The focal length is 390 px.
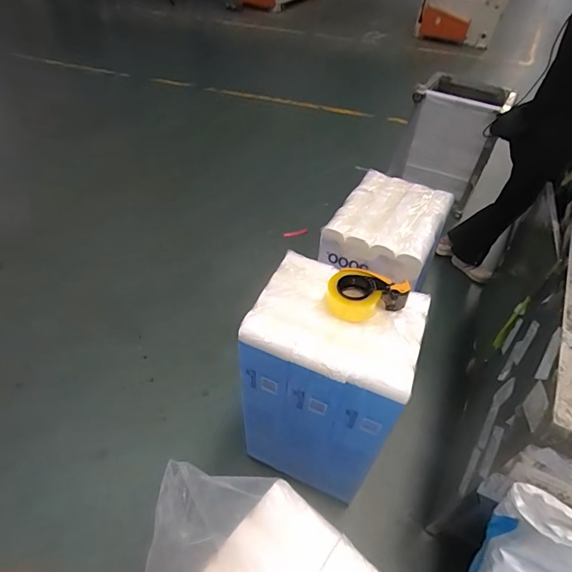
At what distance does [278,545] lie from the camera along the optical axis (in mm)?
567

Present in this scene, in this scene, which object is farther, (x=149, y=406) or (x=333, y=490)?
(x=149, y=406)

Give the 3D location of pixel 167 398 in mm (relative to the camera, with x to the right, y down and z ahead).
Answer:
(-469, 444, 1535)

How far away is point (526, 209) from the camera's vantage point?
172.8 centimetres

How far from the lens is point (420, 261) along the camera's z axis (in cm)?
107.5

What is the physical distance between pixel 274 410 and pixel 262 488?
0.386 meters

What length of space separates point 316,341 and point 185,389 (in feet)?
2.977

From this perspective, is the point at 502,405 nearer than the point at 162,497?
No

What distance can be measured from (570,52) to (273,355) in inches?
58.43

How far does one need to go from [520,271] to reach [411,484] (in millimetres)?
1071

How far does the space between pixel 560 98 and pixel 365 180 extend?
2.730 ft

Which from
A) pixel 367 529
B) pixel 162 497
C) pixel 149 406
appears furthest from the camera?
pixel 149 406

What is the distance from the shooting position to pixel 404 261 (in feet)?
3.543

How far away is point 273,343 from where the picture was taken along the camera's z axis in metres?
0.838

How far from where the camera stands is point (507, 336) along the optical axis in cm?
127.5

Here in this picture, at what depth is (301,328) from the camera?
85.8 cm

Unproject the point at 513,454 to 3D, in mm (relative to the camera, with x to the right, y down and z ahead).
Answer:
(472, 350, 806)

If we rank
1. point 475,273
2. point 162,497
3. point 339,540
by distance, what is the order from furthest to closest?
point 475,273 > point 339,540 > point 162,497

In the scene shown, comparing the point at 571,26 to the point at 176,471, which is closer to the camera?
the point at 176,471

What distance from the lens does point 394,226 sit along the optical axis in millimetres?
1129

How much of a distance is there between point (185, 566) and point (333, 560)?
211 mm

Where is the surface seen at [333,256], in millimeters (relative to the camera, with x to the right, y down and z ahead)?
(144, -88, 1167)

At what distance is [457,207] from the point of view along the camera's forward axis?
2457mm
